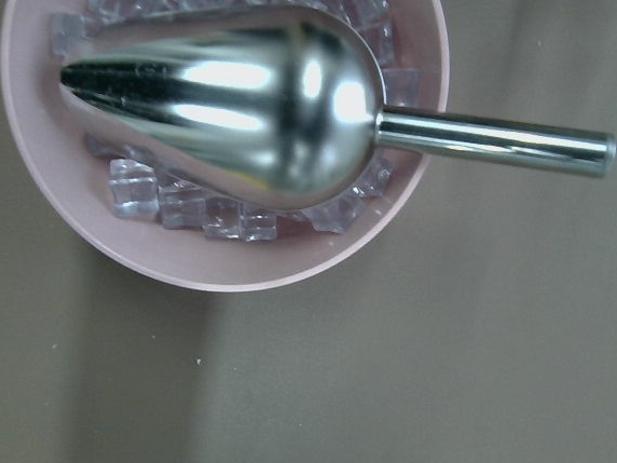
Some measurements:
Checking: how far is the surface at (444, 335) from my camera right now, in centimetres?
Looks like 33.9 centimetres.
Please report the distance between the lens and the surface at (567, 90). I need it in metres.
Its depth is about 0.315 metres.
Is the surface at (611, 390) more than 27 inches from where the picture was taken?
No
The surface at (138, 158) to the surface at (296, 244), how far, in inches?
Roughly 3.6 inches in a straight line.
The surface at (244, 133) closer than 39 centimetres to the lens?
Yes
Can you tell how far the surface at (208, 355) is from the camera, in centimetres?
I'd estimate 34.4 centimetres.
